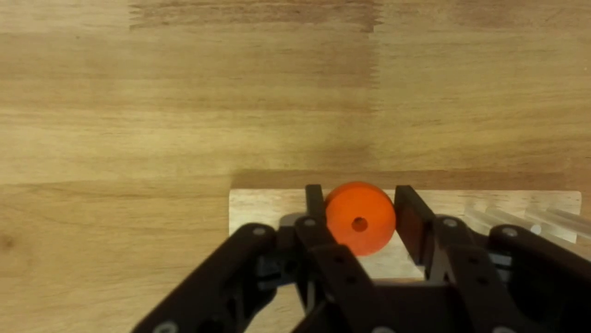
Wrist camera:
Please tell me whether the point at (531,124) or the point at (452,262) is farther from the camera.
the point at (531,124)
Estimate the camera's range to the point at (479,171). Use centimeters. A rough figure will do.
21 cm
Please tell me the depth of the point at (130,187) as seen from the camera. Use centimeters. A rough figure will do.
19 cm
